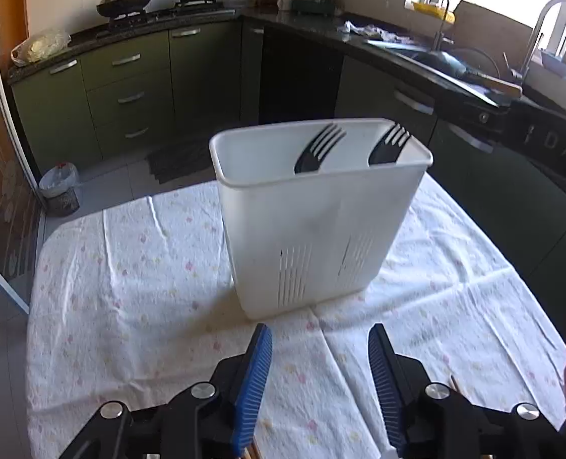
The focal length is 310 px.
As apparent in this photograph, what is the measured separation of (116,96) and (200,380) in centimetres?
163.3

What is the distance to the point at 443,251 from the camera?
0.345 metres

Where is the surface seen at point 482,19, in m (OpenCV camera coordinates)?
(0.738, -0.866, 0.823)

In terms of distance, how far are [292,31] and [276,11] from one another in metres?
0.646

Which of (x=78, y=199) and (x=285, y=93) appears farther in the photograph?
(x=78, y=199)

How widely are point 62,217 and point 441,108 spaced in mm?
1789

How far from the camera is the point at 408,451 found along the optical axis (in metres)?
0.053

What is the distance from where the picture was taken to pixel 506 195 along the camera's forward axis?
21.59 inches

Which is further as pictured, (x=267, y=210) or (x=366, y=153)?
(x=366, y=153)

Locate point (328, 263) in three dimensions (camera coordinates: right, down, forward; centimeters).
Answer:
(3.6, 2.7, 24.3)

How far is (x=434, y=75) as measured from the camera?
0.675m

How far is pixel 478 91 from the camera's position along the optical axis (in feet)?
2.073

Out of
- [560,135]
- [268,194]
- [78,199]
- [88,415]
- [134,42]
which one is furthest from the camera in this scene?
[78,199]

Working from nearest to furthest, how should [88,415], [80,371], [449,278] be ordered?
[88,415] < [80,371] < [449,278]

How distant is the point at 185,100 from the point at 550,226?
175.4 centimetres

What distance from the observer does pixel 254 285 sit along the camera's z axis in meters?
0.233

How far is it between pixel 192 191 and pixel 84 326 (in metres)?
0.219

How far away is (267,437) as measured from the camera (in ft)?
0.664

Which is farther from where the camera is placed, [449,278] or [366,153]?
[449,278]

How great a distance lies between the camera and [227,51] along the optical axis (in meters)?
1.512

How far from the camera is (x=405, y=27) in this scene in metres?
1.181

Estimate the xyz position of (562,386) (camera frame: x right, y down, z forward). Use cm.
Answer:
(31.3, 17.3, 20.8)

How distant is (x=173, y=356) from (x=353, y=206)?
0.646ft
